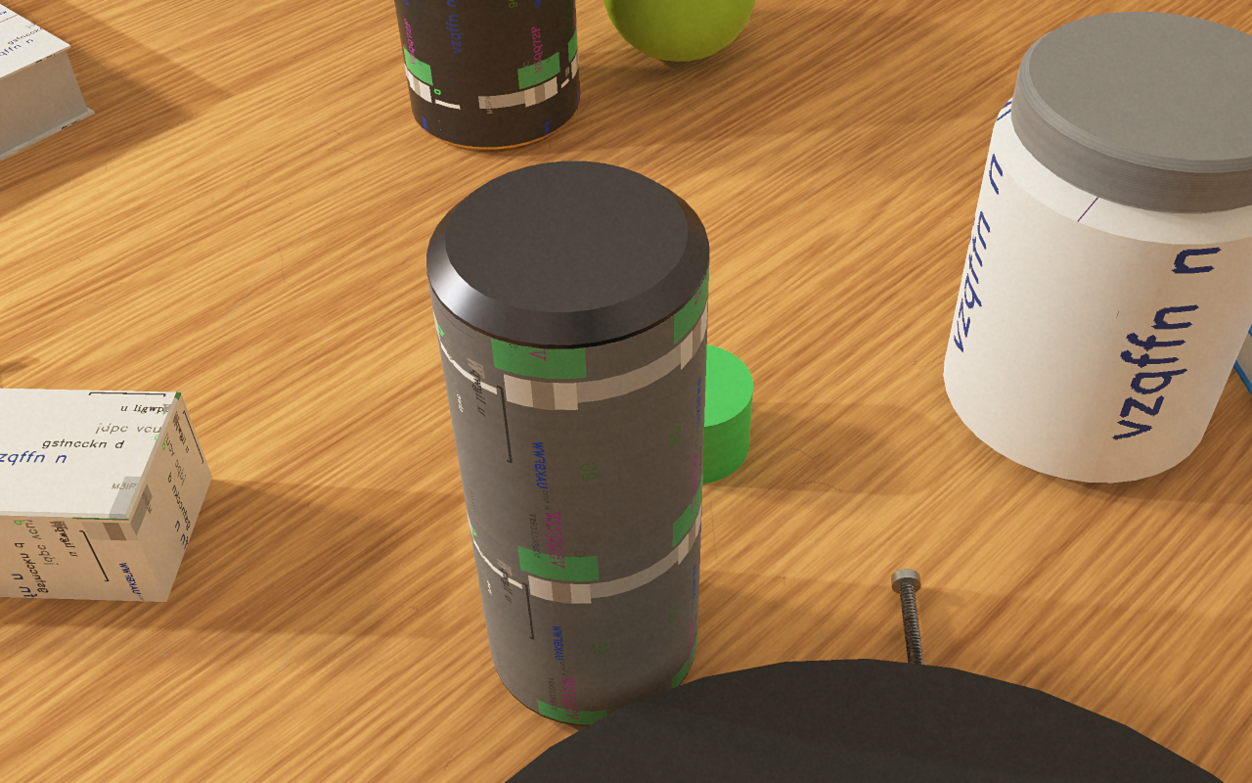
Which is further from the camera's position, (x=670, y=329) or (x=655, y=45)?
(x=655, y=45)

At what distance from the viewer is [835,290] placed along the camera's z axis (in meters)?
0.43

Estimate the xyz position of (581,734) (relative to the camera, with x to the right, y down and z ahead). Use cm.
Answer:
(-1.0, 7.8, 29.5)

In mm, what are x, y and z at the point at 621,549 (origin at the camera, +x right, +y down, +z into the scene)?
(-1, 33, 267)

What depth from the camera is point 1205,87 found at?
1.026ft

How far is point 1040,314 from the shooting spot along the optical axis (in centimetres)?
33.3

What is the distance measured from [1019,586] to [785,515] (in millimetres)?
65

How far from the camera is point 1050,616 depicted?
1.110 ft

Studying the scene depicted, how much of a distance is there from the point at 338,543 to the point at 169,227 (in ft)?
0.55

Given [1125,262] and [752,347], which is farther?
[752,347]

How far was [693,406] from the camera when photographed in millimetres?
256

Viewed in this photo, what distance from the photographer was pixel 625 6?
0.51 m

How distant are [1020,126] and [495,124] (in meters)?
0.22

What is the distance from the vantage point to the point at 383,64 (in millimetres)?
538

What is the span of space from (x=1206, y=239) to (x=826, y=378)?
0.419 ft

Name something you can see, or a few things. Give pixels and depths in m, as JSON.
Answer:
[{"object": "bolt", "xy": [907, 592], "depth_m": 0.338}, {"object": "can", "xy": [578, 426], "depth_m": 0.239}]

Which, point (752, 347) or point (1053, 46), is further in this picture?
point (752, 347)

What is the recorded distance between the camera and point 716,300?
42.9 centimetres
